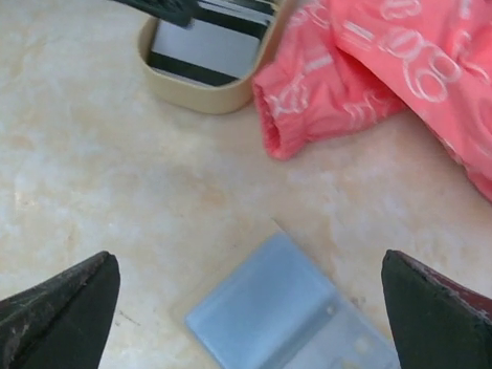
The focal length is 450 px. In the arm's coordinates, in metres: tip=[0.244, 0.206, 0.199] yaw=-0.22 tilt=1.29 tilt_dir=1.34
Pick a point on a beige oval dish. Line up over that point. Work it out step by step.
Beige oval dish: at (207, 100)
Where the gripper would land: (238, 335)
Offset right in the image ≈ -0.030 m
Offset up in the image ≈ 0.183 m
Image right, in the arm's axes = (cos(yaw), sin(yaw)) = (cos(-0.22), sin(-0.22)) = (0.976, -0.218)
Image up, in the arm's axes = (-sin(yaw), cos(yaw)) = (0.218, 0.976)
Move = offset right × image right + offset up × image up = -0.030 × (0.976, -0.218) + 0.183 × (0.218, 0.976) = (0.011, 0.185) m
Target = tip + move = (0.244, 0.206) + (0.011, 0.185) = (0.255, 0.391) m
Distance to move = √(0.011² + 0.185²) = 0.185 m
Lined up before the move (within 0.02 m)? 0.185 ≥ 0.02, so no
